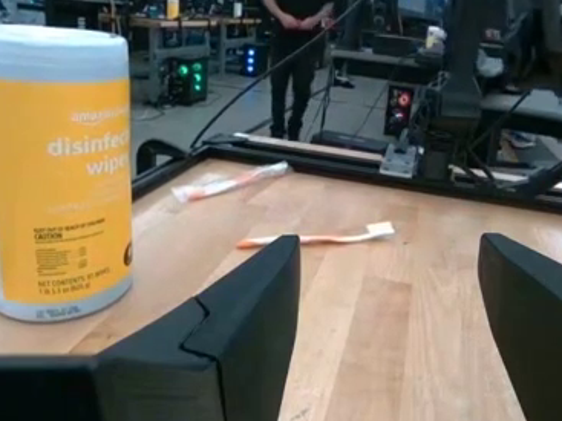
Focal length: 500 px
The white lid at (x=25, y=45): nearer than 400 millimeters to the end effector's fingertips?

yes

